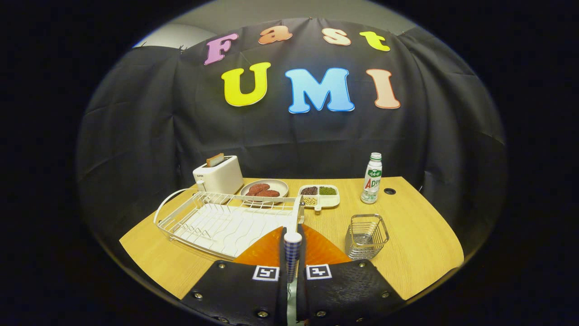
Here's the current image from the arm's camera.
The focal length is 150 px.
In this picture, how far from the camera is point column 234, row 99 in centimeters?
71.8 cm
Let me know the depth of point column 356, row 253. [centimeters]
23.7 cm
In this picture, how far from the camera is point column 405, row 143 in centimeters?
67.8 cm
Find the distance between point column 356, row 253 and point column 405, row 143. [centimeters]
78.1 cm
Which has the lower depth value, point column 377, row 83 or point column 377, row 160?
point column 377, row 160
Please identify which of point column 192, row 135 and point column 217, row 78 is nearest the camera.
point column 217, row 78
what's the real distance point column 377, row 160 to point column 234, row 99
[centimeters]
80.1 cm
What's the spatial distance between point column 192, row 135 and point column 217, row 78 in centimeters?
45.7 cm
